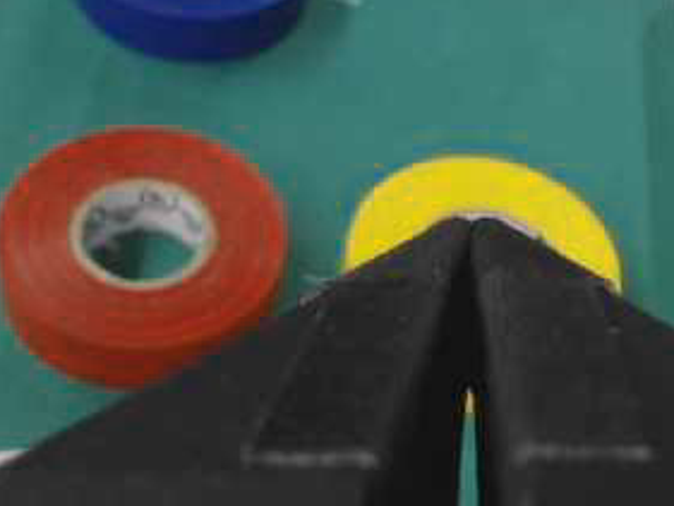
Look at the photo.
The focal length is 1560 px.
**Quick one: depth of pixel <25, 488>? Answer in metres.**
About 0.08 metres

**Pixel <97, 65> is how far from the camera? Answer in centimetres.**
About 47 centimetres

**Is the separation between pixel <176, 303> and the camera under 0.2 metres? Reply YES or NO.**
NO

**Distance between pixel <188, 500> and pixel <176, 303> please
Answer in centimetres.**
About 31 centimetres

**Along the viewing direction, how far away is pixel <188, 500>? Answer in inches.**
About 3 inches

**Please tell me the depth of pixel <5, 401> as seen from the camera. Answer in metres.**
About 0.40 metres

